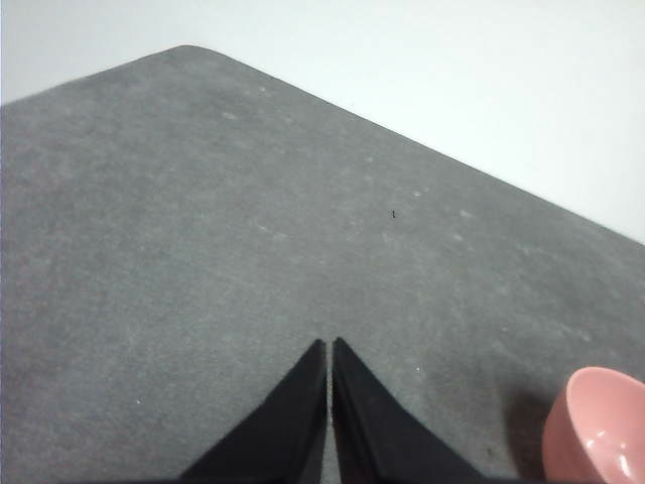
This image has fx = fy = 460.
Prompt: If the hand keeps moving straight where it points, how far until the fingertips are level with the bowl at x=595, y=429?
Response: 12.7 cm

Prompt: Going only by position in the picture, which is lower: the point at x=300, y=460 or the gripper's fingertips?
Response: The point at x=300, y=460

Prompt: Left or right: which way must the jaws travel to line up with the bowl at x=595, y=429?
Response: Right

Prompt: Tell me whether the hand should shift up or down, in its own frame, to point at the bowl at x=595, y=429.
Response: Down

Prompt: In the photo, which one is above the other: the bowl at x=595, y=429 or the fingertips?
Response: The fingertips

